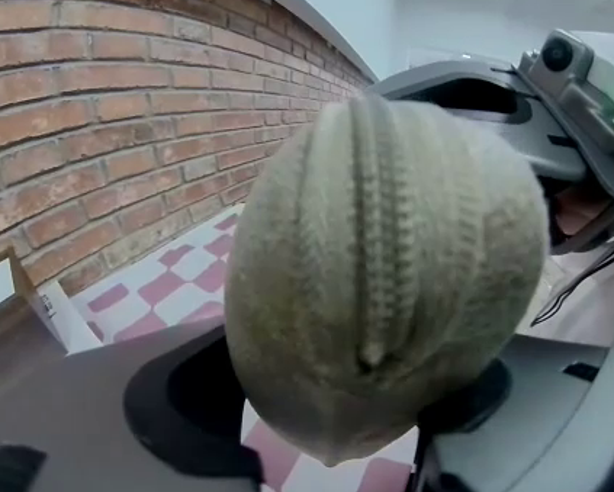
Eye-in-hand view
The surface at (x=344, y=214) and the surface at (x=219, y=216) differ in depth, and the closer of them is the surface at (x=344, y=214).
Measured from the camera, the surface at (x=285, y=198) is 0.062 meters away.
The distance between the lens and the surface at (x=309, y=35) is 0.706 meters.
Depth-wise, of the surface at (x=196, y=79) and the surface at (x=325, y=86), the nearer is the surface at (x=196, y=79).
The segment joining the surface at (x=219, y=216) and the surface at (x=285, y=198) has a length of 0.629 meters.
From the viewpoint of this photo, the surface at (x=280, y=203) is 0.063 meters away.
